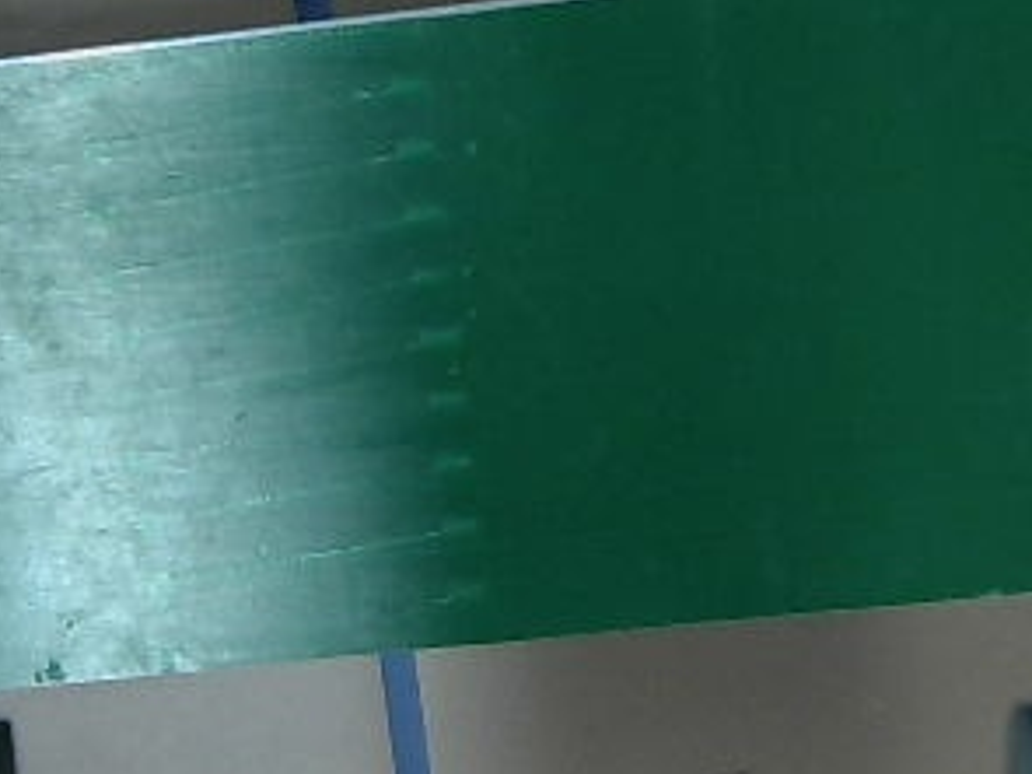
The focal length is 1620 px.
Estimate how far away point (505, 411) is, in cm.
38.6
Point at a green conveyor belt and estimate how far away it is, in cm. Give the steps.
Pixel: (1030, 267)
Edges: (454, 16), (526, 635)
Size in pixels = √((526 - 454)² + (635 - 16)²) = 623 px
Actual size ≈ 15.0 cm
Distance from the camera = focal length · actual size / size in pixels = 1620 · 15.0 / 623 = 39.0 cm
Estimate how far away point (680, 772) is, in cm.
45.9
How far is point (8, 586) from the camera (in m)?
0.394
